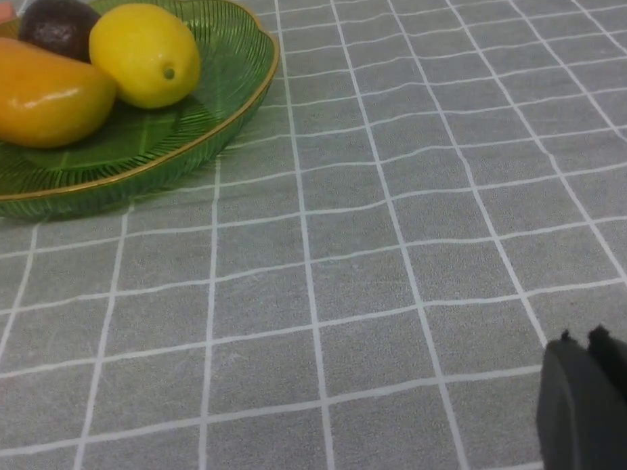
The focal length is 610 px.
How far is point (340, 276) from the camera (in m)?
0.292
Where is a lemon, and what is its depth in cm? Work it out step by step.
Location: (141, 38)
Endpoints: (113, 80), (184, 23)
Apparent size = √((184 − 113)² + (80 − 23)²) = 91 px
Actual size ≈ 5.7 cm
Distance from the camera = focal length × actual size / apparent size = 610 × 5.7 / 91 = 38.2 cm
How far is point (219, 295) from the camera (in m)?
0.291
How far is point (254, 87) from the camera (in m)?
0.384
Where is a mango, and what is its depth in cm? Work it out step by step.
Location: (24, 95)
Endpoints: (5, 142), (37, 47)
Apparent size = √((37 − 5)² + (142 − 47)²) = 100 px
Actual size ≈ 5.9 cm
Distance from the camera = focal length × actual size / apparent size = 610 × 5.9 / 100 = 36.0 cm
